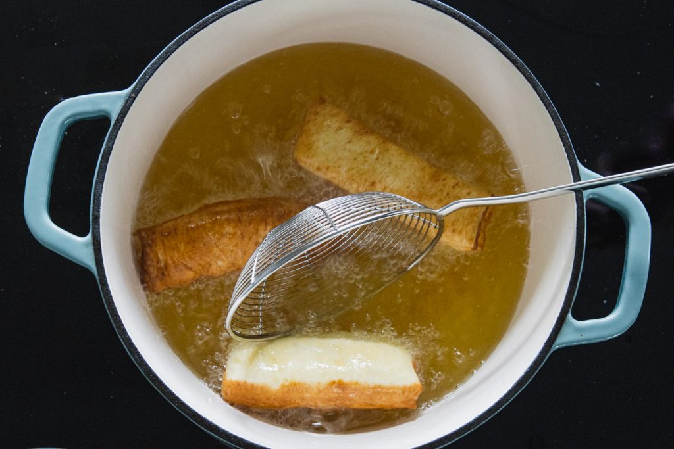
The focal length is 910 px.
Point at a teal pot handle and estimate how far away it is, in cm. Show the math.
Pixel: (47, 172)
Edges: (49, 248), (76, 96)
Apparent span = sqrt((76 - 49)**2 + (248 - 96)**2) = 154 px
Actual span ~ 7.4 cm
Depth = focal length * actual span / apparent span = 910 * 7.4 / 154 = 43.7 cm
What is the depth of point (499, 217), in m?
0.534
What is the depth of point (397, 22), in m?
0.500
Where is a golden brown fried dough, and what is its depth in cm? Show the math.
Pixel: (386, 171)
Edges: (303, 127), (486, 225)
Apparent span = sqrt((486 - 303)**2 + (225 - 127)**2) = 208 px
Actual span ~ 11.8 cm
Depth = focal length * actual span / apparent span = 910 * 11.8 / 208 = 51.6 cm
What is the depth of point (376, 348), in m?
0.509
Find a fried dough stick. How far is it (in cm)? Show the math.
Pixel: (320, 373)
Edges: (224, 372), (417, 377)
Apparent span = sqrt((417 - 224)**2 + (377 - 372)**2) = 193 px
Actual span ~ 10.4 cm
Depth = focal length * actual span / apparent span = 910 * 10.4 / 193 = 49.0 cm
